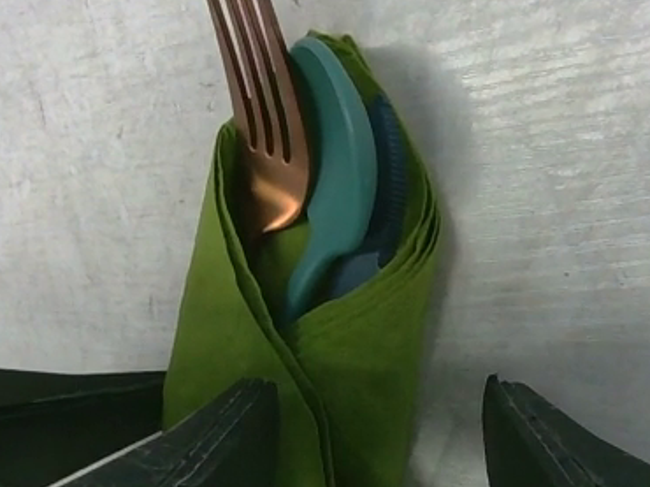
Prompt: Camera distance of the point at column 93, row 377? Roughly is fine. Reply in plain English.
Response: It's 17 centimetres away.

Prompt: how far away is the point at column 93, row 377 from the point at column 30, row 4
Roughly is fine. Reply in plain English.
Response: About 12 centimetres, straight-line.

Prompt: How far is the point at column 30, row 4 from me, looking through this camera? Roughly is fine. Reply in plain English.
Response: The point at column 30, row 4 sits about 22 centimetres away.

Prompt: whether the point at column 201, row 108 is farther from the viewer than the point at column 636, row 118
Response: yes

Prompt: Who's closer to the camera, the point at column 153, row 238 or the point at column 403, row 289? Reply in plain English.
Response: It's the point at column 403, row 289.

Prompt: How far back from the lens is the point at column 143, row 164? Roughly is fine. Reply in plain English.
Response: Roughly 20 centimetres.

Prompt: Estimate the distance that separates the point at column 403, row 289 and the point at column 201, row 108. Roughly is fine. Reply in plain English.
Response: About 8 centimetres.

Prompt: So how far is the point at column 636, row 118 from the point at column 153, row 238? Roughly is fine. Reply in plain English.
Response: They're about 13 centimetres apart.

